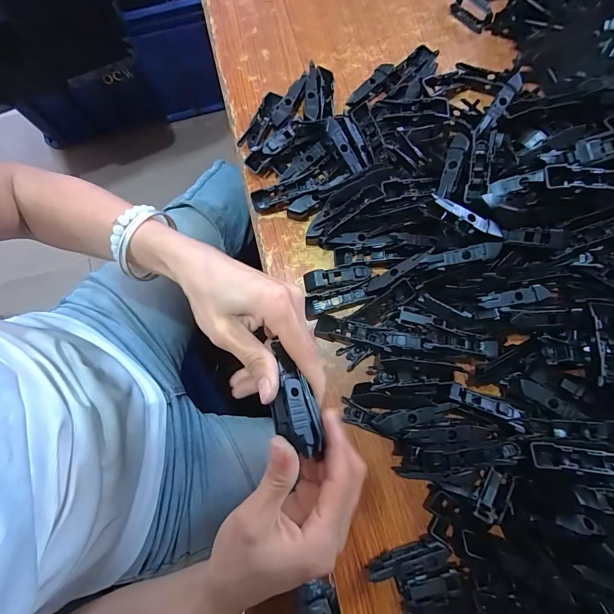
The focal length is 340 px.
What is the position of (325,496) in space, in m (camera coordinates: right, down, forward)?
(0.011, 0.110, 0.199)

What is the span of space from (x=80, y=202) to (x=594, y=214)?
1.358 feet

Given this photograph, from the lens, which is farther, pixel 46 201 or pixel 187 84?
pixel 187 84

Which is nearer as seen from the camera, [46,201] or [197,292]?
[197,292]

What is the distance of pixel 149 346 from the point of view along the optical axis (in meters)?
0.428

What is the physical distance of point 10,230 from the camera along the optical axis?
28.2cm

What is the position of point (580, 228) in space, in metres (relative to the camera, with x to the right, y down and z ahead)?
(0.230, -0.066, 0.290)

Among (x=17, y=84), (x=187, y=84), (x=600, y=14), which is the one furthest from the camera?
(x=187, y=84)

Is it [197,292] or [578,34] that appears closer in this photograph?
[197,292]

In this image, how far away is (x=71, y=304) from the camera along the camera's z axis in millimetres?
421

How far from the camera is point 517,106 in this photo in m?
0.322

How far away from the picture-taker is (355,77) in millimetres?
372

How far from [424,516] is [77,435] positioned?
0.956 feet

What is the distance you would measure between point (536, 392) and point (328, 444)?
18.5 cm

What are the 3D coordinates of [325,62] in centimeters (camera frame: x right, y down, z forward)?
(2.0, -26.3, 37.0)

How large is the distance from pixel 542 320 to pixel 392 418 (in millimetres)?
146

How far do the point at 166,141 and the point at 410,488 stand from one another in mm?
1115

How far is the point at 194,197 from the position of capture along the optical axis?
1.658 feet

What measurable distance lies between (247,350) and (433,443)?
16.7 cm

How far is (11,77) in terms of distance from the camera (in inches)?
24.14

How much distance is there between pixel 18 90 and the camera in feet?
2.088

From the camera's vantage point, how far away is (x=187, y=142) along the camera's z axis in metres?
1.034

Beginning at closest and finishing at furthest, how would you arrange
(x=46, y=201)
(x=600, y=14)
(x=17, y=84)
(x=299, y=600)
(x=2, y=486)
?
(x=2, y=486)
(x=46, y=201)
(x=600, y=14)
(x=17, y=84)
(x=299, y=600)
